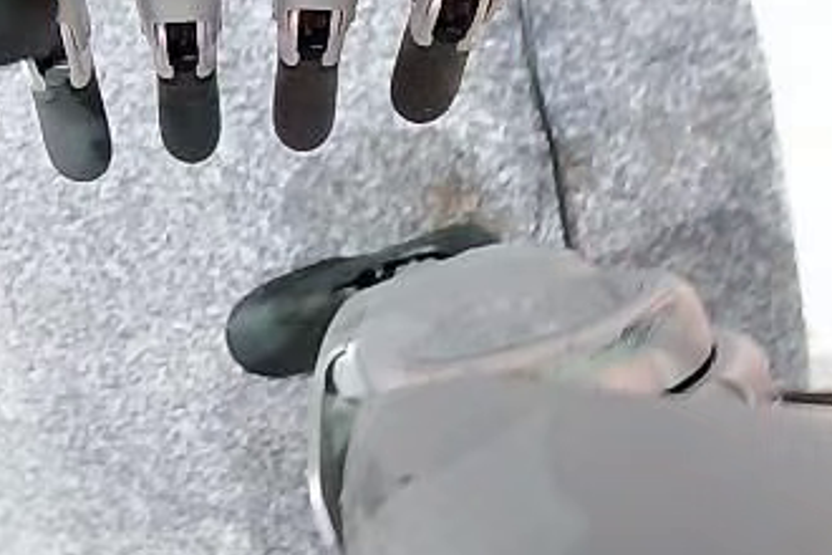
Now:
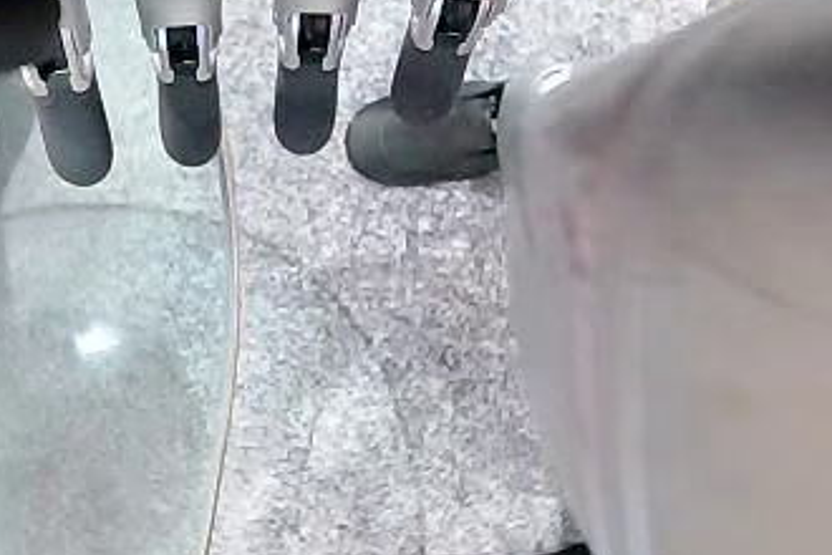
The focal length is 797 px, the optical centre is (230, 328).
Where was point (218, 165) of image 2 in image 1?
[101, 537]
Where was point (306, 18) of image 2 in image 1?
on the gripper
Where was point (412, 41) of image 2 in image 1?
on the gripper
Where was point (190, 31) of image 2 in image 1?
on the gripper
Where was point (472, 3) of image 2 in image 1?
on the gripper
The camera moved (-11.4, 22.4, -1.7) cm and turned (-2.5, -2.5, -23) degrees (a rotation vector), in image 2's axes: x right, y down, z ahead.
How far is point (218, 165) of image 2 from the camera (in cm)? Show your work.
Match in image 1: (101, 537)
Lens distortion: small
With the camera's turn undone = (101, 537) rotated by (2.5, 2.5, 23) degrees = (73, 441)
Shift in y = 441 - 165 = 276 px
Pixels from centre = 441 - 328 = 113 px
Depth = (focal length · move down - pixels from centre · move ahead) / shift = (797 · 22.4 - 113 · (-1.7)) / 276 = (17852.8 - (-192.1)) / 276 = 18044.9 / 276 = 65.4 cm
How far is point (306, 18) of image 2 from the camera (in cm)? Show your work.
Match in image 1: it moves with the camera, so can't triangulate
Depth ≈ 13.5 cm
